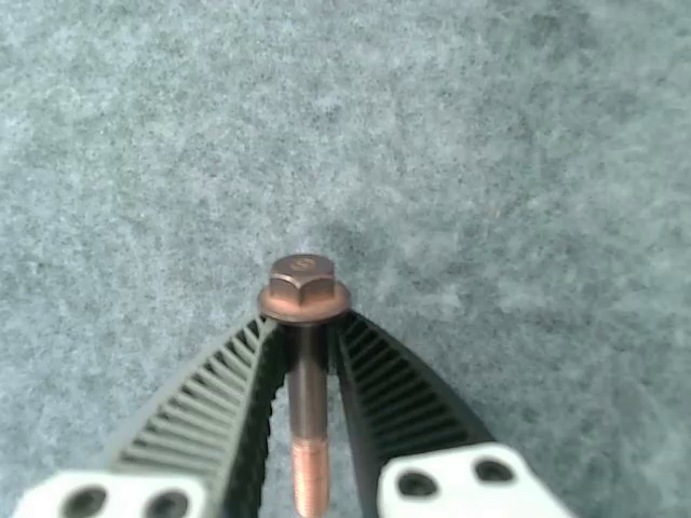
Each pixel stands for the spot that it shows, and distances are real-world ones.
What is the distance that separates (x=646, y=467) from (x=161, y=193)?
180 mm

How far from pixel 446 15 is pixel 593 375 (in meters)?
0.125

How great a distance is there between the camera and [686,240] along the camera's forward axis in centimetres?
15.1

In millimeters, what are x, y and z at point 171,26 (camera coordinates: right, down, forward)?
(-62, -84, 174)

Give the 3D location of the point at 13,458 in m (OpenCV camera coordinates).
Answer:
(-0.115, 0.068, 0.168)

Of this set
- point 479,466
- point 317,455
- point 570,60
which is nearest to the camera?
point 479,466

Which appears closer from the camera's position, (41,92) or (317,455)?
(317,455)

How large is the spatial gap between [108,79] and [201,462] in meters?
0.151

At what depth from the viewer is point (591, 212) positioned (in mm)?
155

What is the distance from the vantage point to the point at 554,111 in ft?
0.520

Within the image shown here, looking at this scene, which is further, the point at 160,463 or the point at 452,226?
the point at 452,226

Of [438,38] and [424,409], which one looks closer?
[424,409]

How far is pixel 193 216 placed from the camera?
16.8 centimetres

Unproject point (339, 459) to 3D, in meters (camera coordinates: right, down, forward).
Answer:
(-0.002, 0.063, 0.157)

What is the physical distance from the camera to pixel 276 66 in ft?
0.551

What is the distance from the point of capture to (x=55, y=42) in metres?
0.179

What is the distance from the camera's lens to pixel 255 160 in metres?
0.167

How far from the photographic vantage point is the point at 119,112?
0.174 metres

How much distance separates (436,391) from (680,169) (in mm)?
119

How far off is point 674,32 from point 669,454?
13.4 cm

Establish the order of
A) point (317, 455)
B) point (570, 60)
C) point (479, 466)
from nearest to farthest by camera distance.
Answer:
1. point (479, 466)
2. point (317, 455)
3. point (570, 60)

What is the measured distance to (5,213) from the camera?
6.86 inches

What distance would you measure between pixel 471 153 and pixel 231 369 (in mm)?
104
